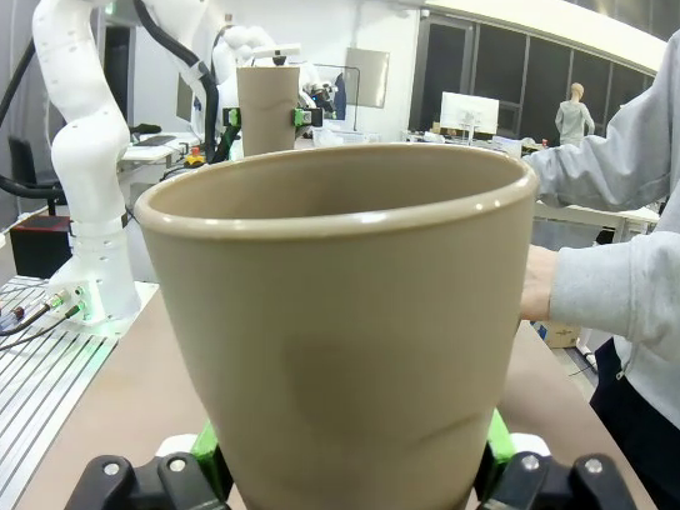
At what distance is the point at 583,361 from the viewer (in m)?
2.153

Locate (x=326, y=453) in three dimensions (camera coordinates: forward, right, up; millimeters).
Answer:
(75, -2, -35)

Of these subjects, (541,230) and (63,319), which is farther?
(541,230)

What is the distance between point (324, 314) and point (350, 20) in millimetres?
6649

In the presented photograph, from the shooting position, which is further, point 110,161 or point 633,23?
point 633,23

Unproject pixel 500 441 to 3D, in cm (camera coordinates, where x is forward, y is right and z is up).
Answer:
(10.1, 4.0, -4.6)

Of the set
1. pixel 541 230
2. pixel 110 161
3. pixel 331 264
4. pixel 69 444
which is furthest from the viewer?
pixel 541 230

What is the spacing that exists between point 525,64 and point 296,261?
7079mm

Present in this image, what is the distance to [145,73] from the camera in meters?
5.848

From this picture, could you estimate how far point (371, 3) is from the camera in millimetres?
5736

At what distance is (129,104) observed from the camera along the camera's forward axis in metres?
6.064

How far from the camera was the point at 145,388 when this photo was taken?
1.489 ft

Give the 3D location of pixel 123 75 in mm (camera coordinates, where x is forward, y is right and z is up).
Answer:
(6000, -3302, 2788)

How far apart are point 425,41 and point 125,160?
508.8 centimetres

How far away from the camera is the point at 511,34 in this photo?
5.784 m

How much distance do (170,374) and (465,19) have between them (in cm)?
673.0

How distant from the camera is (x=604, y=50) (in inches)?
206.56

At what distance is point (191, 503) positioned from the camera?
0.079m

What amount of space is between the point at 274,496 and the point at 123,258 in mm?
855

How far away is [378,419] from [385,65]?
21.456 ft

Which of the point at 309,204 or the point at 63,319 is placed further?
the point at 63,319

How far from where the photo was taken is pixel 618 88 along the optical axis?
218.13 inches

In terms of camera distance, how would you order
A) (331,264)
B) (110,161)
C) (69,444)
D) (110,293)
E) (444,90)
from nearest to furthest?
(331,264)
(69,444)
(110,161)
(110,293)
(444,90)
